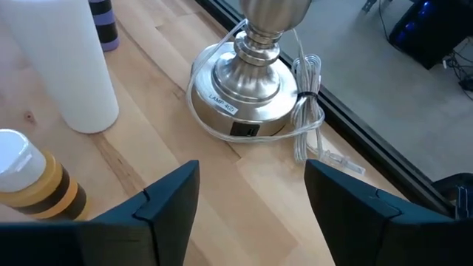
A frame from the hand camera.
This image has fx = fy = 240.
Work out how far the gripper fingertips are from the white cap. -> Around 4.5 in to the white cap.
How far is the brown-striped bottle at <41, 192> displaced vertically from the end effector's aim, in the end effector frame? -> Around 1.0 in down, I think.
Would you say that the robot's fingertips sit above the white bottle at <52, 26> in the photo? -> No.
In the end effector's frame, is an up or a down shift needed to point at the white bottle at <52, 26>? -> The gripper should go up.
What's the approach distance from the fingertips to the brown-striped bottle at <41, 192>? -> Approximately 0.8 in.
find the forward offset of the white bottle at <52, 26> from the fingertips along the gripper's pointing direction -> Estimated 2.3 in.
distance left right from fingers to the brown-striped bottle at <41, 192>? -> 4.8 in left, roughly.
